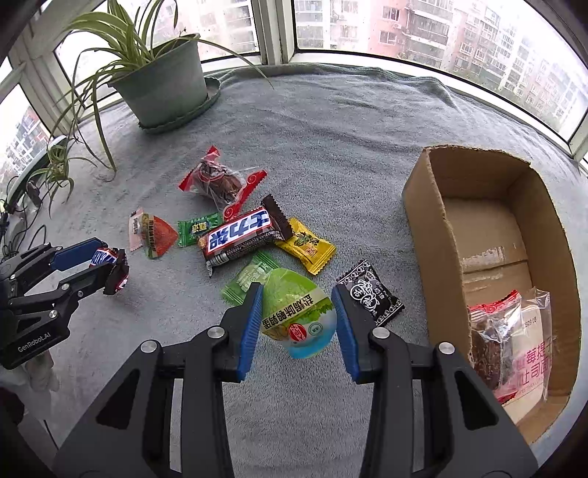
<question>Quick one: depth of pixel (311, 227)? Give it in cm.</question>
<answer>18.8 cm</answer>
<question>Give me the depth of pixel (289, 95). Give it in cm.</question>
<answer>28.6 cm</answer>
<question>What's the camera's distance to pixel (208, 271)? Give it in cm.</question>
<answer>16.4 cm</answer>
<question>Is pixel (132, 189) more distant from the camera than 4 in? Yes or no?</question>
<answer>Yes</answer>
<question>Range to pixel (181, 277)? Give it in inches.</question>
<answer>6.9 in</answer>
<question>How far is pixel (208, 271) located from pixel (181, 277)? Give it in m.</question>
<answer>0.034 m</answer>
